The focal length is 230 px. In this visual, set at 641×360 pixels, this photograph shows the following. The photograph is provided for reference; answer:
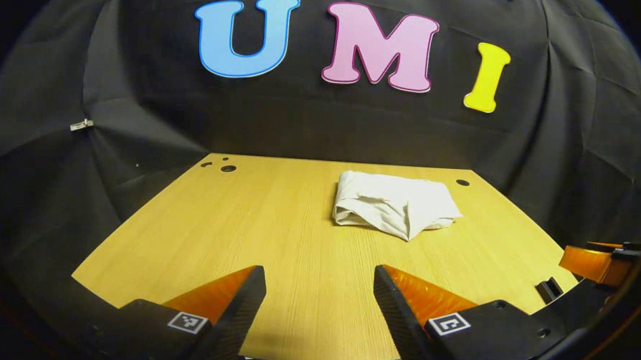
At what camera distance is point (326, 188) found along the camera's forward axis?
0.666 meters

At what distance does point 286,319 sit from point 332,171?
0.565m

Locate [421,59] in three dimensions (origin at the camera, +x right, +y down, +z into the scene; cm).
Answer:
(30.5, -40.5, 54.6)

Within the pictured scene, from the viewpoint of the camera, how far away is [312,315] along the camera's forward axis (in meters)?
0.294

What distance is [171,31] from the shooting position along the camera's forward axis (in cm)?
46.0

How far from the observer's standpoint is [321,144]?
0.777 m

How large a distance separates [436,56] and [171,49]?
33.06 inches

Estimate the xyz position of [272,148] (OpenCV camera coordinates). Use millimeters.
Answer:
(-175, -128, 804)

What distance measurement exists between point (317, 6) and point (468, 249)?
2.652 ft

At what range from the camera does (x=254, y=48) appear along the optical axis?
53.4 centimetres

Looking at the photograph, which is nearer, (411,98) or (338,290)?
(338,290)

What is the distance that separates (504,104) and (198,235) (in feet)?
3.518

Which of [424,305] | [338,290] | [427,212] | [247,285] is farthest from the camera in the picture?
[427,212]

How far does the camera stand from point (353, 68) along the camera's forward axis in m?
0.576

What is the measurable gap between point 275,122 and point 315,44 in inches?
12.17

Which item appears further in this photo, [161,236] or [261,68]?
[261,68]

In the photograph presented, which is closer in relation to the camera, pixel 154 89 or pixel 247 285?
pixel 247 285

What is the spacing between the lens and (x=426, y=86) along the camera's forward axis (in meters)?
0.602

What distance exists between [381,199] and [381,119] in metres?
0.332

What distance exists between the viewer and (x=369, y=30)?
500 mm

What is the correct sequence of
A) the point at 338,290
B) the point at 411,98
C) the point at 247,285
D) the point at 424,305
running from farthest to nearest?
the point at 411,98, the point at 338,290, the point at 247,285, the point at 424,305

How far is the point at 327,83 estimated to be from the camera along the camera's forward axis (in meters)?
0.615

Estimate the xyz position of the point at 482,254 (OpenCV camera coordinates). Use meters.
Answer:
(0.367, 0.200, 0.401)
